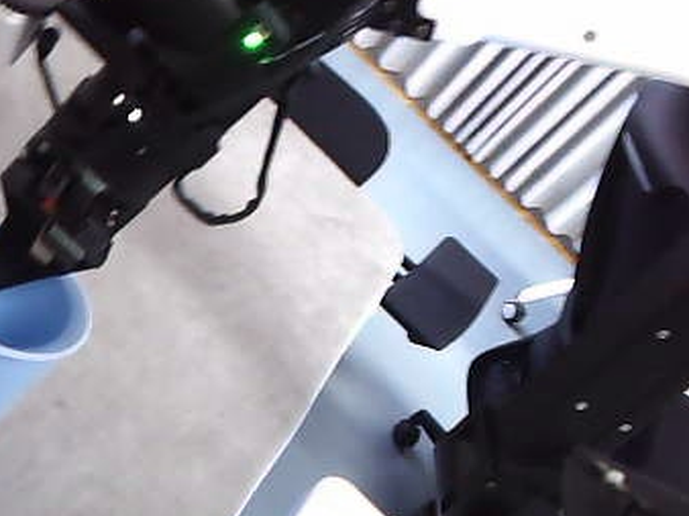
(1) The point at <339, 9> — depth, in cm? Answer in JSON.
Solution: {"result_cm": 36.9}
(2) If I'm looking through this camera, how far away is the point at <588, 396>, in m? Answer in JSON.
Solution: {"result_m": 0.540}
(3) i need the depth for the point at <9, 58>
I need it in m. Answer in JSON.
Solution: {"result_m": 0.375}
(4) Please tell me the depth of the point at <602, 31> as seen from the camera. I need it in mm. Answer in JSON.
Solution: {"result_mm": 383}
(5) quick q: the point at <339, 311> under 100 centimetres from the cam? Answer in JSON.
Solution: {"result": true}
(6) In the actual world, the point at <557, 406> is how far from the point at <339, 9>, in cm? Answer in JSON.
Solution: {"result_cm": 28.8}
